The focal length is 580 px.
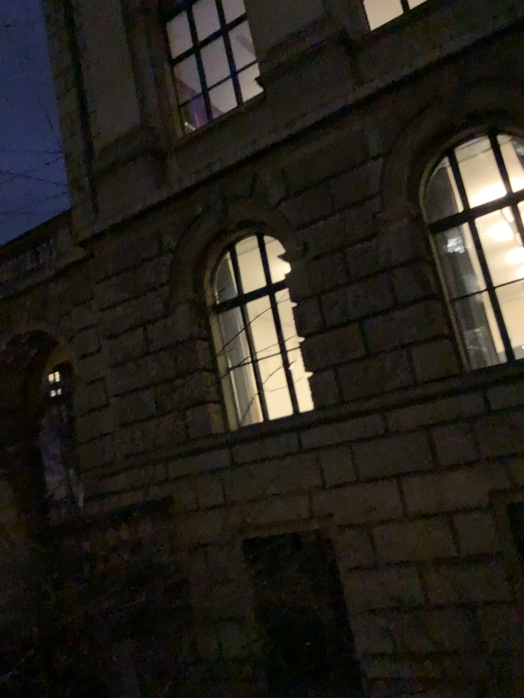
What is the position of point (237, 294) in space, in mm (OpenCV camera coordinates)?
(-44, -89, 1101)

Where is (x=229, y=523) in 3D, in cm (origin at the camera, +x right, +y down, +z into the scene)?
(-8, 48, 153)

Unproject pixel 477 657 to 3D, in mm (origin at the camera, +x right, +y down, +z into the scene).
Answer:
(623, 907, 1678)

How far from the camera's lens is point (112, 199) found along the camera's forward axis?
116 cm

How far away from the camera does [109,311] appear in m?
1.34

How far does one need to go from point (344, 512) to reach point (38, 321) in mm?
862

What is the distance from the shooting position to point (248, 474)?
1.66m

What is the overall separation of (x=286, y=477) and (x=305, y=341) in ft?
1.47

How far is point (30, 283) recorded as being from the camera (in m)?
1.27

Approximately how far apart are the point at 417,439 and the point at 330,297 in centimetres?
30

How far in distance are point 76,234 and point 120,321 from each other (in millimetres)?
219

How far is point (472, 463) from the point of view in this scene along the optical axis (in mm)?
902

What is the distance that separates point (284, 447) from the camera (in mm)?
1275

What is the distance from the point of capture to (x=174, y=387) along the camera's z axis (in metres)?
1.23

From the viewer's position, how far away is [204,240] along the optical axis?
1020mm

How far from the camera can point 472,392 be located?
73 centimetres

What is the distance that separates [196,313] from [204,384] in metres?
0.17
